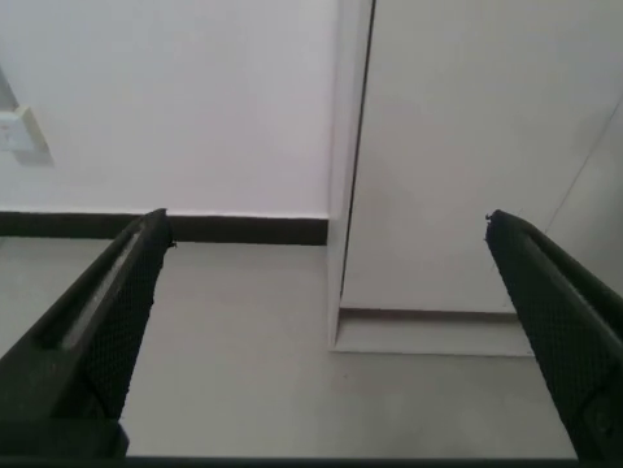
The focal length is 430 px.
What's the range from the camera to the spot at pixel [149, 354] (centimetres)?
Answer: The photo places the spot at pixel [149, 354] at a depth of 78.8 centimetres.
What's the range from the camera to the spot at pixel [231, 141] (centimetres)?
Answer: The photo places the spot at pixel [231, 141] at a depth of 82.5 centimetres.
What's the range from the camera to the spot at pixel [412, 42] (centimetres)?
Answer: The photo places the spot at pixel [412, 42] at a depth of 41.1 centimetres.
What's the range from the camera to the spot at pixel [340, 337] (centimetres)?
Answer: The photo places the spot at pixel [340, 337] at a depth of 80.2 centimetres.
